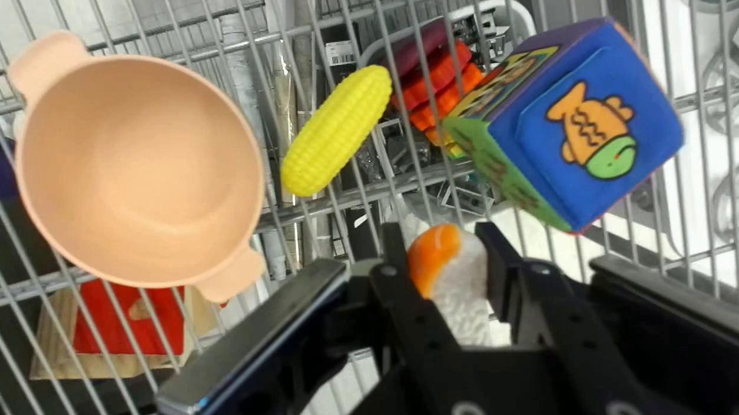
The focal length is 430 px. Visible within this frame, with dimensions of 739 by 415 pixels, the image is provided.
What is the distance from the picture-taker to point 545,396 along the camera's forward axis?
0.269ft

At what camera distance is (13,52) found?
76.6 centimetres

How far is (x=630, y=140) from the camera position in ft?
0.658

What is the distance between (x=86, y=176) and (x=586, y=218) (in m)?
0.266

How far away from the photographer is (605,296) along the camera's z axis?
0.118 m

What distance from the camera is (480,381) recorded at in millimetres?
85

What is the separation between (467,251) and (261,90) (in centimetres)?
70.5

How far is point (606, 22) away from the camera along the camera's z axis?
195mm

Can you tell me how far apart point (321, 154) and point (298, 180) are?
2.1cm

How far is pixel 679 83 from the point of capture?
578mm

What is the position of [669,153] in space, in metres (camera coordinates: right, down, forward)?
(0.140, -0.025, 0.203)

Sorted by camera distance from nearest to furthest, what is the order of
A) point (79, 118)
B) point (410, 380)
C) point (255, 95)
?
point (410, 380), point (79, 118), point (255, 95)

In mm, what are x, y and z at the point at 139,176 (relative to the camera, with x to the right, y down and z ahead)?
(-137, -18, 256)

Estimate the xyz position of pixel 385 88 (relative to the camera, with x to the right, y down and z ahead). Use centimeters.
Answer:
(0.9, -6.8, 24.8)

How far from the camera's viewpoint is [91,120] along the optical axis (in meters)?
0.230

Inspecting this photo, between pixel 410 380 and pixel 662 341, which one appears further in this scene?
pixel 662 341

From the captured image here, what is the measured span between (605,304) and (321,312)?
3.02 inches

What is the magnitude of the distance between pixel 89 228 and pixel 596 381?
9.96 inches

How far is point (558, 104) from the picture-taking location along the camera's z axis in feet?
0.641

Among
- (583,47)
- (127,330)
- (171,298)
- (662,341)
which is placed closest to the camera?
(662,341)

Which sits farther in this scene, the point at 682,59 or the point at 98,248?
the point at 682,59

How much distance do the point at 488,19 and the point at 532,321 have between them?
72.1 cm
